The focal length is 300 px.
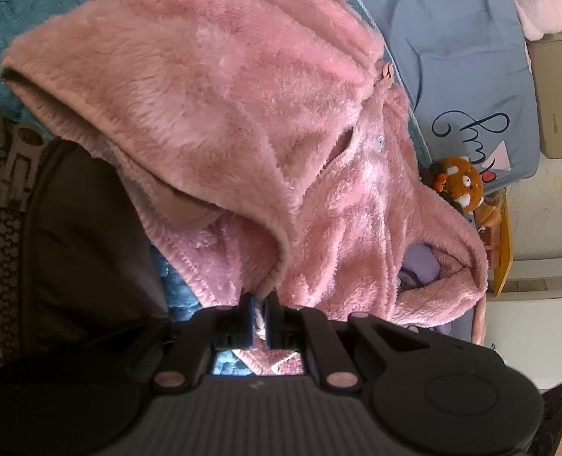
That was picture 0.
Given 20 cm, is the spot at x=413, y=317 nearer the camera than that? No
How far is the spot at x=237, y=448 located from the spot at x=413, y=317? 43.2 cm
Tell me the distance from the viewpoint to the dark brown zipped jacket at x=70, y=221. 8.5 cm
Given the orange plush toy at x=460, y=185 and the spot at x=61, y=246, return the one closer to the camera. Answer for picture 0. The spot at x=61, y=246
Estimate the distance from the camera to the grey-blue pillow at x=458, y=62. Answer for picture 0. 54.1 cm
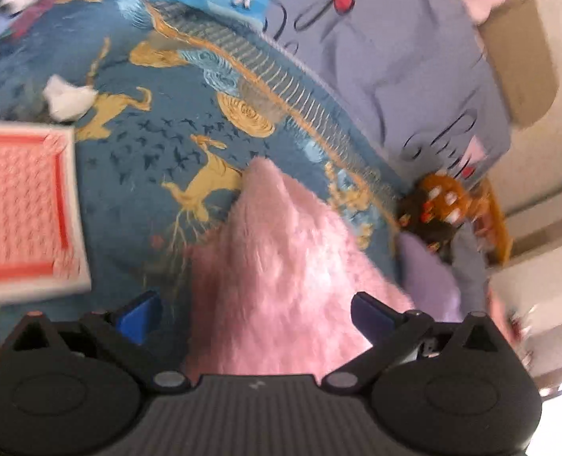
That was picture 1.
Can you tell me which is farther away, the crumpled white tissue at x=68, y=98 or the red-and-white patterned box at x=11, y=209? The crumpled white tissue
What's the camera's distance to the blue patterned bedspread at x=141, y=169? 22.1 cm
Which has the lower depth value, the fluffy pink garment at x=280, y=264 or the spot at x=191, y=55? The fluffy pink garment at x=280, y=264
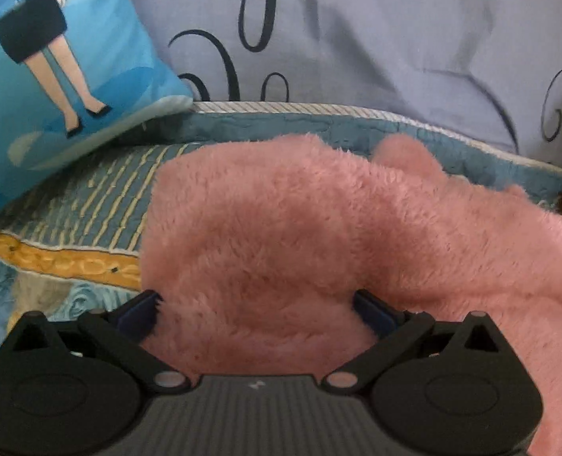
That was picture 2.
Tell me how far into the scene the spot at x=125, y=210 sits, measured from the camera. 21.6 cm
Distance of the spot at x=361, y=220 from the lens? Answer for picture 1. 48.4 cm
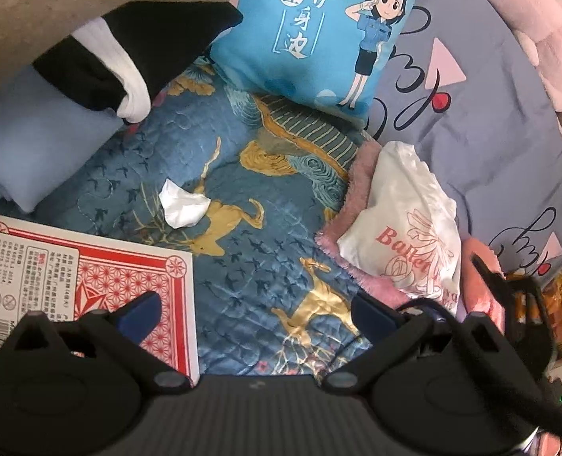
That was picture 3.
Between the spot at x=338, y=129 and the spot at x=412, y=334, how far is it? 49.5 cm
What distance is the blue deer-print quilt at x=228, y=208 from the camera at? 32.1 cm
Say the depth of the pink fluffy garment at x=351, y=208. 33.5 cm
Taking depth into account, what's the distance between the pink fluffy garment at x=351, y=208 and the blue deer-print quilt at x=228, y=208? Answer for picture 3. 13.6 cm
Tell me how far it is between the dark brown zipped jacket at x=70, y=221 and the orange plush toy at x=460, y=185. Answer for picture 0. 75.6 cm
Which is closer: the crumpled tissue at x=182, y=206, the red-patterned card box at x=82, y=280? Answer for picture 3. The red-patterned card box
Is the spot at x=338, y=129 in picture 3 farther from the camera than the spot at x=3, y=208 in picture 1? Yes
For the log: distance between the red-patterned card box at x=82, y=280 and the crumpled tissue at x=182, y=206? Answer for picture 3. 13.9 cm
